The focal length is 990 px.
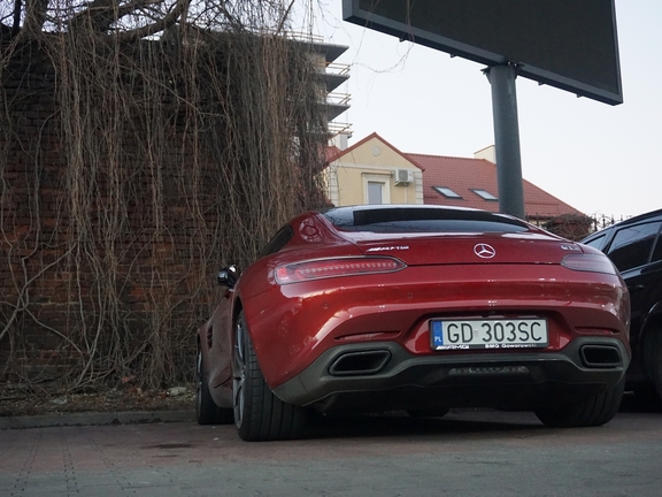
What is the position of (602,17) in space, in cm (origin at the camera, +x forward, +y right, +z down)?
(1283, 354, -300)

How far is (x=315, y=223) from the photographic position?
223 inches

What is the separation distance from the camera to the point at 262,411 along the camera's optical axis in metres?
5.29

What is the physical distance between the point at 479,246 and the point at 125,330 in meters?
5.70

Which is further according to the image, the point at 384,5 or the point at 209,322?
the point at 384,5

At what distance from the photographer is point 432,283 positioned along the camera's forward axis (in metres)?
4.86

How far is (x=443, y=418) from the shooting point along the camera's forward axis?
7.66 meters

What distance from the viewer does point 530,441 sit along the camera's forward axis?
16.1ft

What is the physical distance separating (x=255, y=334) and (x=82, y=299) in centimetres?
508

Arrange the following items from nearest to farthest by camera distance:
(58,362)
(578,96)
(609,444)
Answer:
(609,444)
(58,362)
(578,96)

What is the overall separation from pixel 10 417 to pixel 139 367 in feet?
6.29

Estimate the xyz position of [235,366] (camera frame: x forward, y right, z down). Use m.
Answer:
(5.86, -0.57, 0.70)

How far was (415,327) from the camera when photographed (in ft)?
16.0

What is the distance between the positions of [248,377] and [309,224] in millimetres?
978

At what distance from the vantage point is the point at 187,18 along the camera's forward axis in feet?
33.9

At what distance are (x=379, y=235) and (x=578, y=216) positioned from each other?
15233mm

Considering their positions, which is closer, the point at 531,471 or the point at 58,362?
the point at 531,471

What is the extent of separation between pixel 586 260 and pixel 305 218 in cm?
167

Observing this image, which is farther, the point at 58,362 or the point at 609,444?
the point at 58,362

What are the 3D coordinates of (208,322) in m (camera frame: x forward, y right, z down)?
(7.44, -0.92, 0.56)

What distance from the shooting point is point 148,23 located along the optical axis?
10206 mm

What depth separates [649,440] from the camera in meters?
4.86

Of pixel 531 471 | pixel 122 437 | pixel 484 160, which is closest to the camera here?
pixel 531 471
